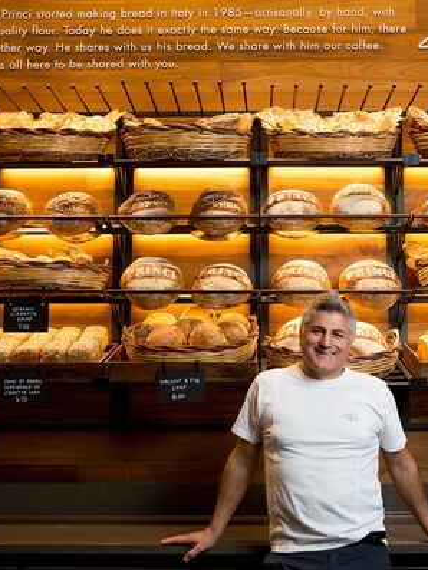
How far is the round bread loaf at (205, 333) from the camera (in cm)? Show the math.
Edges: (187, 340), (227, 340)
True size ≈ 15.5 cm
Apparent size = 227 − 187 = 40 px
Focal length ≈ 650 px
Depth = focal length × true size / apparent size = 650 × 15.5 / 40 = 251.9 cm
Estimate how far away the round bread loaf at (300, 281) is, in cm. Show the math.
Edges: (270, 283), (331, 283)
True size ≈ 25.1 cm
Apparent size = 331 − 270 = 61 px
Depth = focal length × true size / apparent size = 650 × 25.1 / 61 = 267.5 cm
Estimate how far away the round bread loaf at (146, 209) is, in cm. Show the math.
Edges: (117, 212), (175, 212)
True size ≈ 24.5 cm
Apparent size = 175 − 117 = 58 px
Depth = focal length × true size / apparent size = 650 × 24.5 / 58 = 274.6 cm
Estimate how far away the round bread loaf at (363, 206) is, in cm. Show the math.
Edges: (330, 207), (390, 207)
True size ≈ 25.2 cm
Apparent size = 390 − 330 = 60 px
Depth = focal length × true size / apparent size = 650 × 25.2 / 60 = 273.0 cm
